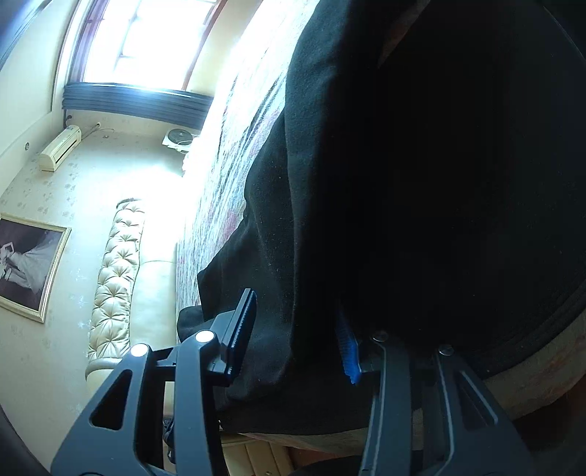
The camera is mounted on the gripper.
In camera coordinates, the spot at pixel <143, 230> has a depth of 134 cm.
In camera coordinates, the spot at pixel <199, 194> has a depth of 75 cm.
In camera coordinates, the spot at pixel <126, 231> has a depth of 129 cm.
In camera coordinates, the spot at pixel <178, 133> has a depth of 236 cm.
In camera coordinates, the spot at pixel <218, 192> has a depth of 43 cm.
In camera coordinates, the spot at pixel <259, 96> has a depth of 32 cm.
